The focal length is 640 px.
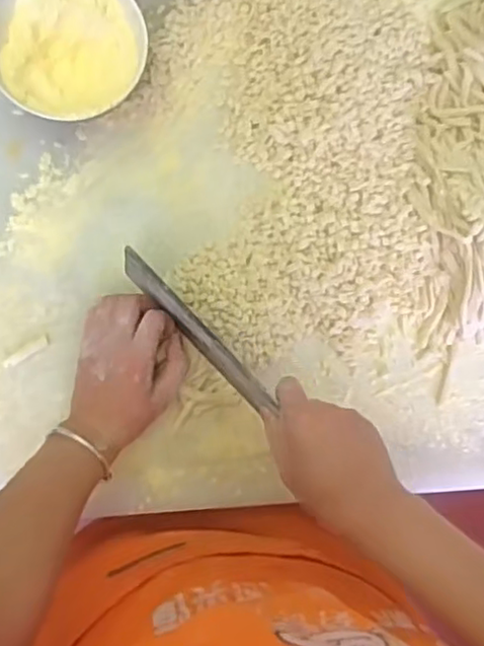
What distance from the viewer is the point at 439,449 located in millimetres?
679

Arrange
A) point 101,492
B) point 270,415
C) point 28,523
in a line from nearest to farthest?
point 28,523, point 270,415, point 101,492

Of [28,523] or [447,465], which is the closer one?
[28,523]

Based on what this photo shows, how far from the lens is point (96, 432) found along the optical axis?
558 mm

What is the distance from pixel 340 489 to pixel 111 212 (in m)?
0.334

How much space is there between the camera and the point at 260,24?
0.630 meters

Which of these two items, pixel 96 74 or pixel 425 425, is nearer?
pixel 96 74

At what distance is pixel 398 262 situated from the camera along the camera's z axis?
25.82 inches

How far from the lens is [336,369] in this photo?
0.655m

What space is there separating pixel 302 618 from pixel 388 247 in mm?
389

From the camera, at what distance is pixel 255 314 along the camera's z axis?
0.624 metres

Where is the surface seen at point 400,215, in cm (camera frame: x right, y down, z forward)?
(15.9, -11.0, 64.9)

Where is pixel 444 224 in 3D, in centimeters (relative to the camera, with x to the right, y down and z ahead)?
(20.0, -9.9, 64.4)

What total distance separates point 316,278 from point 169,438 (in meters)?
0.212

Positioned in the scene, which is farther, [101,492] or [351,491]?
[101,492]

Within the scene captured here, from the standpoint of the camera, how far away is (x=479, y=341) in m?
0.688

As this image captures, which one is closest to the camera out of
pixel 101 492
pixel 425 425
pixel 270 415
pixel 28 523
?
pixel 28 523

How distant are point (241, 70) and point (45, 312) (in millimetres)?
315

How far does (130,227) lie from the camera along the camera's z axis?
0.621 meters

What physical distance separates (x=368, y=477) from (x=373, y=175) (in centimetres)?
31.1

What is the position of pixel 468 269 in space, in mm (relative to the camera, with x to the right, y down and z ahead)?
(220, -54, 638)

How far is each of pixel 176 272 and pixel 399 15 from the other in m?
0.356

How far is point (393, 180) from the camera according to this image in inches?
25.61
